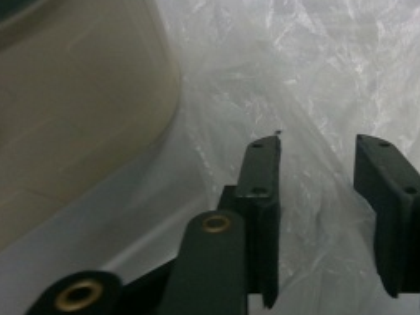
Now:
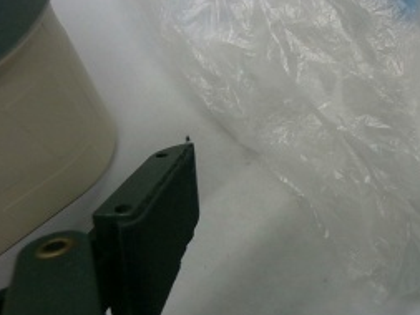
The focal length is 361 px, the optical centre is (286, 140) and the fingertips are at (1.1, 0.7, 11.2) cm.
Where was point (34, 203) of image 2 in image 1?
[90, 164]
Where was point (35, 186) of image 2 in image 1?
[93, 146]
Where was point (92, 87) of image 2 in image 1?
[160, 24]
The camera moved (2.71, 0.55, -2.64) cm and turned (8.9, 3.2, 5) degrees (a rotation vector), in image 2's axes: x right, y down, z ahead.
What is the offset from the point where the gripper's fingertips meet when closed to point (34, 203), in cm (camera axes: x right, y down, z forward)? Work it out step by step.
Match in image 1: (90, 164)
Lens distortion: small
Corrected for the turn = (90, 164) rotated by (-8.9, -3.2, -5) degrees = (63, 242)
Shift in y = 242 - 203 = 39 px
Pixels from centre = 242 - 140 = 102 px
Depth = (focal length * move down - pixels from centre * move ahead) / shift = (361 * 0.55 - 102 * (-2.64)) / 39 = (198.55 - (-269.28)) / 39 = 467.83 / 39 = 12.0 cm
Right of the camera = (x - centre x) * depth / focal length = (34 - 286) * 12.0 / 361 = -8.4 cm
Down from the camera = (y - centre y) * depth / focal length = (203 - 140) * 12.0 / 361 = 2.1 cm
Offset = (right, down, depth) - fingertips = (-8.4, 2.1, 12.0) - (1.1, 0.7, 11.2) = (-9.5, 1.4, 0.8) cm
Is that point where the fingertips would close? no
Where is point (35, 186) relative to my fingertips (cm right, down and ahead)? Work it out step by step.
Match in image 1: (93, 146)
Lens distortion: small
Corrected for the turn = (93, 146) rotated by (-8.9, -3.2, -5) degrees = (66, 223)
Shift in y = 223 - 186 = 37 px
Pixels from centre = 223 - 140 = 83 px
Depth = (focal length * move down - pixels from centre * move ahead) / shift = (361 * 0.55 - 83 * (-2.64)) / 37 = (198.55 - (-219.12)) / 37 = 417.67 / 37 = 11.3 cm
Right of the camera: about -8.0 cm
Down from the camera: about 1.5 cm
Offset = (right, down, depth) - fingertips = (-8.0, 1.5, 11.3) - (1.1, 0.7, 11.2) = (-9.1, 0.8, 0.1) cm
Is that point where the fingertips would close? no
